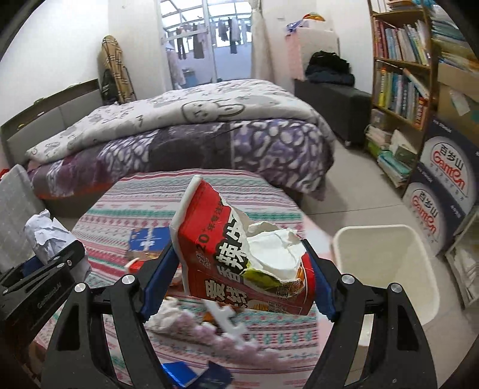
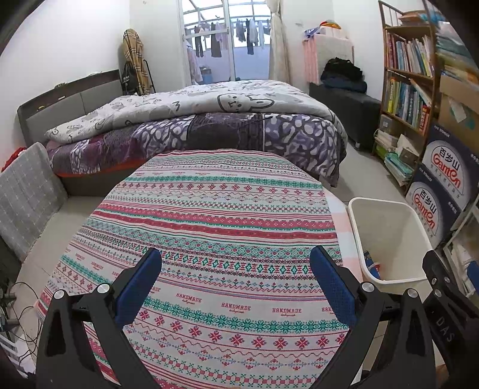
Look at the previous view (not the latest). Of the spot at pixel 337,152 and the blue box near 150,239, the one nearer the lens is the blue box near 150,239.
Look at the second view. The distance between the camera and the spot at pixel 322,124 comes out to 54.9cm.
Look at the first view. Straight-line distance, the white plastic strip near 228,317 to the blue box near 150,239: 20.0cm.
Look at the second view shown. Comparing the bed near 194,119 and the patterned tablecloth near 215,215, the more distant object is the bed.
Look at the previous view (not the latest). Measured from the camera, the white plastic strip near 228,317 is 18.8cm away.
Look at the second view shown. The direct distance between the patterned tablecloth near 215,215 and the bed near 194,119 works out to 44.0cm.
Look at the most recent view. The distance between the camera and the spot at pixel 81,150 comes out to 71.3cm.
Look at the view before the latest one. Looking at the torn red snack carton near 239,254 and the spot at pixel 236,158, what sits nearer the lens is the torn red snack carton near 239,254.
